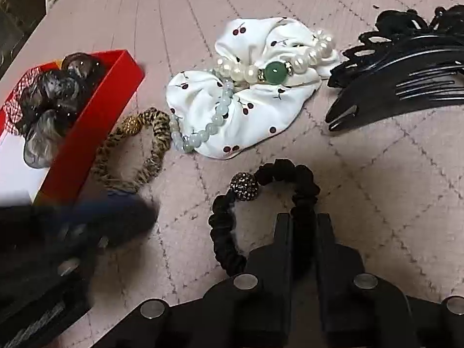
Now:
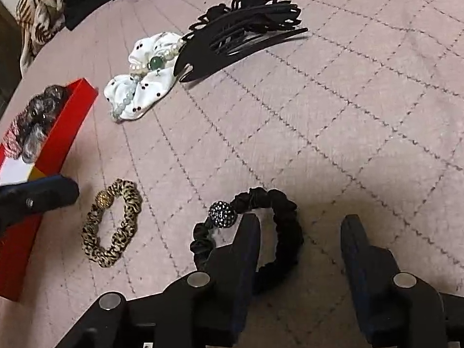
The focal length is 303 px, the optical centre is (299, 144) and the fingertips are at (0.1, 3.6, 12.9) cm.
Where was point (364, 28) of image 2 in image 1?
out of view
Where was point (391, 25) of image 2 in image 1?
out of view
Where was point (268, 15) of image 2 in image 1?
out of view
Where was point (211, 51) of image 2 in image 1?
[395, 93]
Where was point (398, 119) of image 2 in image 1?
out of view
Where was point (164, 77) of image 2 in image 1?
[287, 103]
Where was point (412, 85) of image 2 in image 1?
out of view
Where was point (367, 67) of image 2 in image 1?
out of view
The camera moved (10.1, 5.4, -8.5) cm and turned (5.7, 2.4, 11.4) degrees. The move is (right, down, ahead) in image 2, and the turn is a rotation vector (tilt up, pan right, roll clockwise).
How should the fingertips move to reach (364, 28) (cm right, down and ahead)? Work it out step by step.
In image 1: out of view, so can't triangulate
Estimated depth ≈ 20.0 cm
Right of the camera ≈ 4.6 cm
Down from the camera ≈ -8.2 cm
From the fingertips = (right, down, depth) − fingertips = (4.6, -8.2, 20.0) − (0.1, 3.6, 12.9) = (4.5, -11.8, 7.1) cm
Would closing now pinch that exact spot? no
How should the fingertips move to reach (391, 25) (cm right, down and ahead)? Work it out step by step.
In image 1: out of view, so can't triangulate
Estimated depth ≈ 19.2 cm
Right of the camera ≈ 6.4 cm
Down from the camera ≈ -8.3 cm
From the fingertips = (right, down, depth) − fingertips = (6.4, -8.3, 19.2) − (0.1, 3.6, 12.9) = (6.3, -11.9, 6.3) cm
Would closing now pinch that exact spot? no
